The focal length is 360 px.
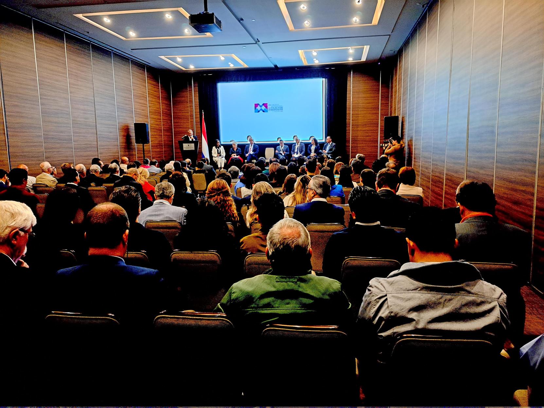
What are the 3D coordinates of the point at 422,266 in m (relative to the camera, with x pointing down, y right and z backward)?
(0.25, 0.59, -1.42)

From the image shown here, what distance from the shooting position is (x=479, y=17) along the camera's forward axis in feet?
16.1

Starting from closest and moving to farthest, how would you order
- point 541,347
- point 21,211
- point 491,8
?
point 541,347 → point 21,211 → point 491,8

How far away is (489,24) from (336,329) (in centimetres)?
492

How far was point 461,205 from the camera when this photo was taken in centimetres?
280

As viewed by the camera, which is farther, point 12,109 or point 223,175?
point 12,109

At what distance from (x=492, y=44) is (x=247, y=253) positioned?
4.13 metres

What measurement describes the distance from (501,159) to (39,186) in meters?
6.91

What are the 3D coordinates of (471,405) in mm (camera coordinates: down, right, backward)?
(752, 744, -1351)

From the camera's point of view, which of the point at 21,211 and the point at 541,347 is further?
the point at 21,211

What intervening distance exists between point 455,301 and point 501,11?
14.3 feet

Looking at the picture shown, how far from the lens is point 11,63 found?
300 inches

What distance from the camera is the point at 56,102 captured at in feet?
29.2

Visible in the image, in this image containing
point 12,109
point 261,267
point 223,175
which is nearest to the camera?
point 261,267

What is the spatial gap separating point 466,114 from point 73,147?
29.4ft

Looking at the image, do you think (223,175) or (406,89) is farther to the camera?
(406,89)

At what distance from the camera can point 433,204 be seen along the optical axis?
7242mm

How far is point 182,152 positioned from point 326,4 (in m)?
8.33

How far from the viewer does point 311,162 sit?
631cm

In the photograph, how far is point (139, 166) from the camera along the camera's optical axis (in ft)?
28.2

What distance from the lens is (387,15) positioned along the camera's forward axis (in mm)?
8070

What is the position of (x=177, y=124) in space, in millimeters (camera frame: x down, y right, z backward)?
(-3303, -3958, -15086)

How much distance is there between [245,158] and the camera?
14094 mm
